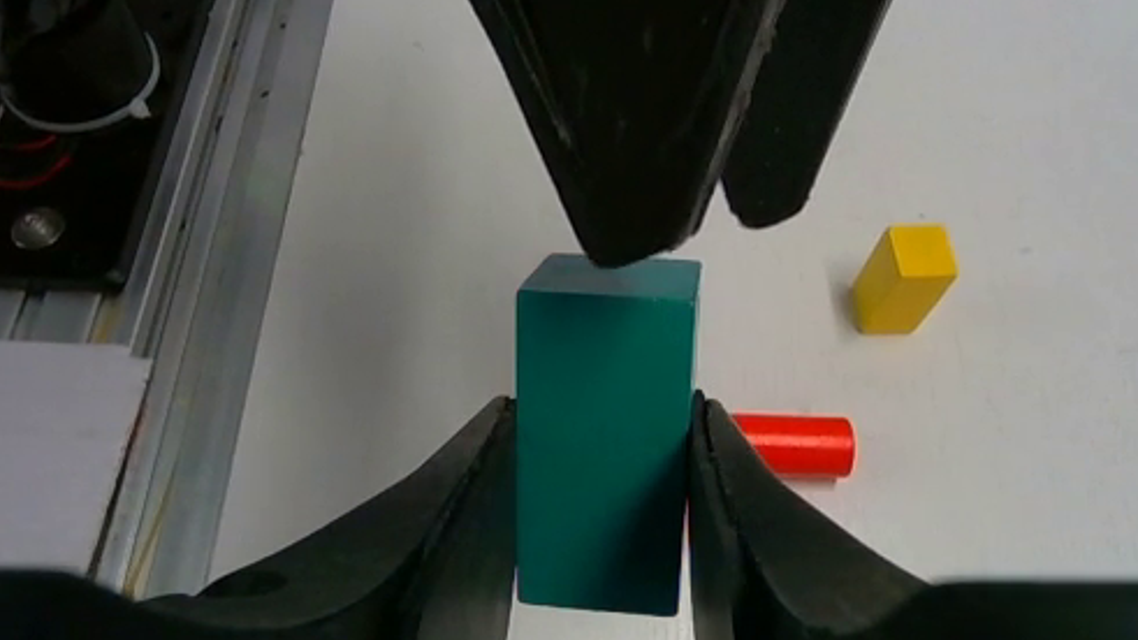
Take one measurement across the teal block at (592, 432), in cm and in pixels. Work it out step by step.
Actual span: about 2.4 cm
Edge pixels: (517, 428), (685, 438)
Span in pixels = sqrt((685 - 517)^2 + (438 - 428)^2) = 168 px
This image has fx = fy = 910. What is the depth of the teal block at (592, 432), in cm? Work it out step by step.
Distance = focal length * actual span / span in pixels = 910 * 2.4 / 168 = 13.0 cm
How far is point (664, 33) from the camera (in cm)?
9.7
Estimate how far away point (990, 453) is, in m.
0.380
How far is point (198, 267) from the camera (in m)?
0.393
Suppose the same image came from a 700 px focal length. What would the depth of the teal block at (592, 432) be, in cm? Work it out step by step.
Distance = focal length * actual span / span in pixels = 700 * 2.4 / 168 = 10.0 cm
